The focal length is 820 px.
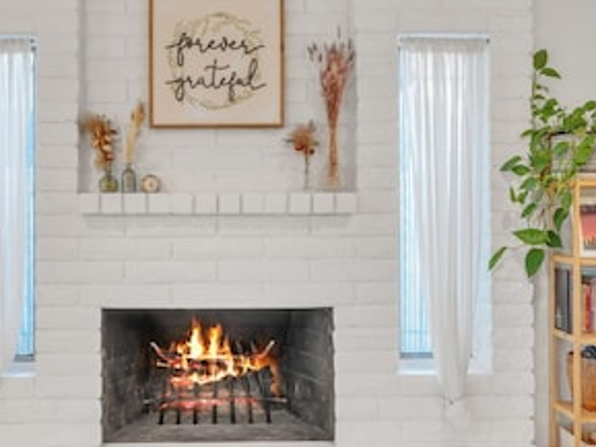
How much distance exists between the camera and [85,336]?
11.4 feet

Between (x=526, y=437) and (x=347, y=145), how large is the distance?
1.48m

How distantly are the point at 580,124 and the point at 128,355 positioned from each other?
2184 mm

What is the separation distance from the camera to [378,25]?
3560 millimetres

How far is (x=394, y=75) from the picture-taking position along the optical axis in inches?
140

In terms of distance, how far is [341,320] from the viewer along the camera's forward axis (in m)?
3.58

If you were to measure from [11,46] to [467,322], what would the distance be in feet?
7.46

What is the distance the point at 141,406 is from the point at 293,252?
1042mm

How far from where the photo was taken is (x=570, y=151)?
3684mm

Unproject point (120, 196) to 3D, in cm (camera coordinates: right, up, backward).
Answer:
(-76, 11, -343)

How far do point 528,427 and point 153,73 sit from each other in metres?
2.25

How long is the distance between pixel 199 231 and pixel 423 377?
1.15m

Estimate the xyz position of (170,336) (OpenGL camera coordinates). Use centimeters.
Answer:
(-60, -53, -380)

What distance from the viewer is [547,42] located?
3760mm

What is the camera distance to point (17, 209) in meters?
3.40

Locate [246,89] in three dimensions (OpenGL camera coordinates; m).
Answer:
(-0.23, 0.60, -3.63)

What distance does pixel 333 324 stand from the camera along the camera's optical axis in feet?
11.8

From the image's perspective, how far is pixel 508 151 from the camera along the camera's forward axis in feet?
11.9
